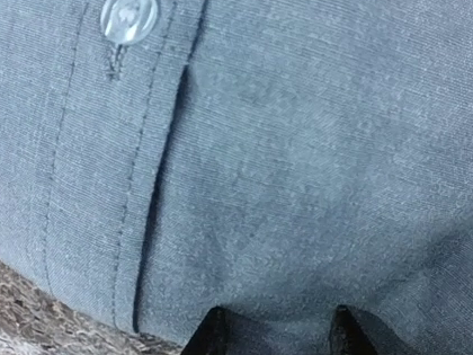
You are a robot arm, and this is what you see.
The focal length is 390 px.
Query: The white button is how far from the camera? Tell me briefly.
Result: Somewhere near 9.4 centimeters.
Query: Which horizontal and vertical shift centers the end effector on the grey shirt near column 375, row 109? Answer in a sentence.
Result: Shift 2.2 centimeters to the right and 5.4 centimeters up.
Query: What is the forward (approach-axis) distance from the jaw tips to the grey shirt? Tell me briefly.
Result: Looks like 1.7 centimeters.
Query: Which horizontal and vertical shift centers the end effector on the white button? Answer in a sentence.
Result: Adjust 4.0 centimeters to the left and 7.3 centimeters up.
